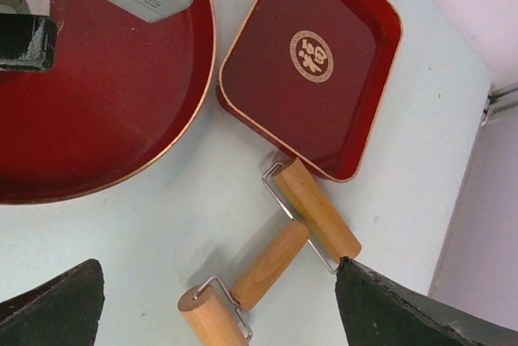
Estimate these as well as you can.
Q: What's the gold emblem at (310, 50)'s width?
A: Roughly 5.5 centimeters.
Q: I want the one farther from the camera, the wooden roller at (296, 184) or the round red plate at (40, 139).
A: the wooden roller
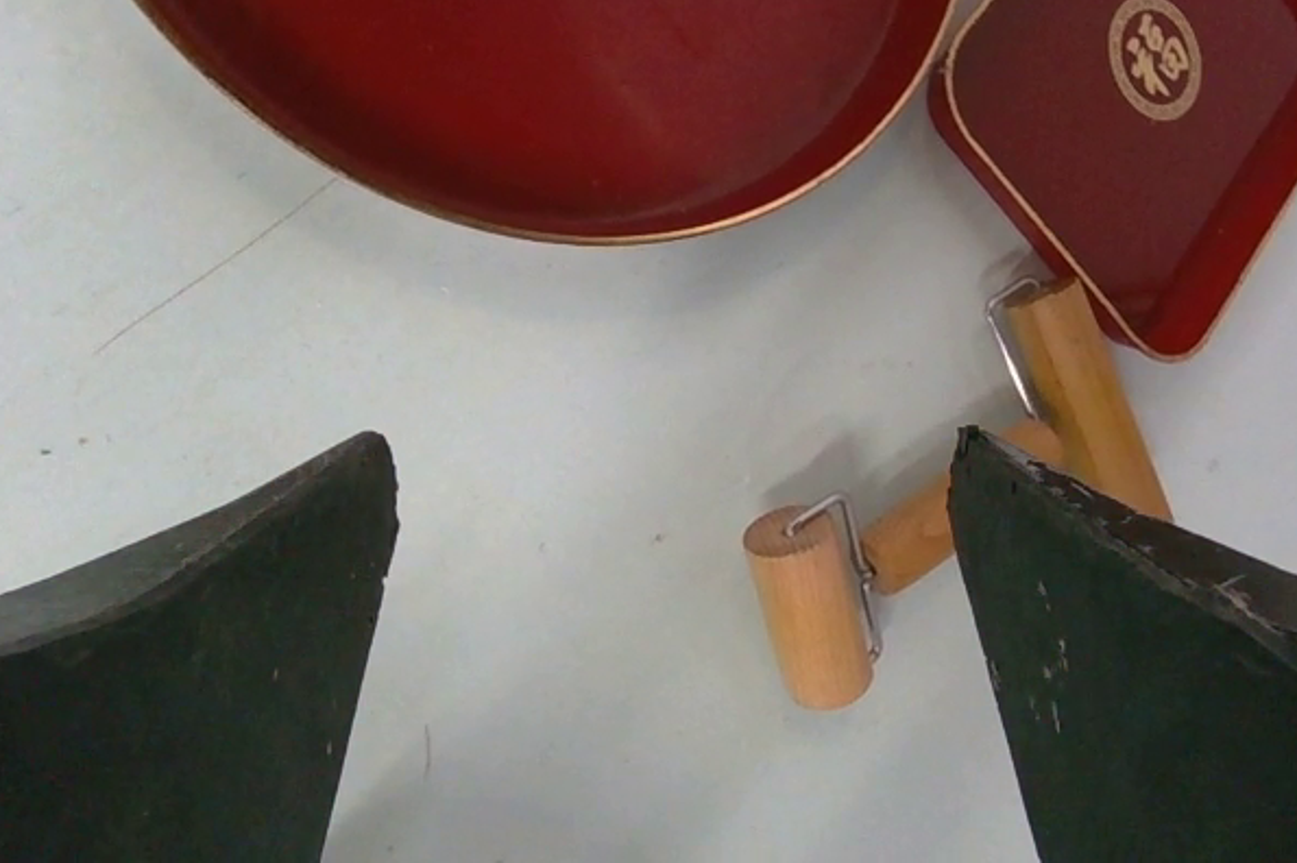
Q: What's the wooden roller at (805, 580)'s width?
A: Roughly 3.0 centimeters.
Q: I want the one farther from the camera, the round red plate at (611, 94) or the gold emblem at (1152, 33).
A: the gold emblem
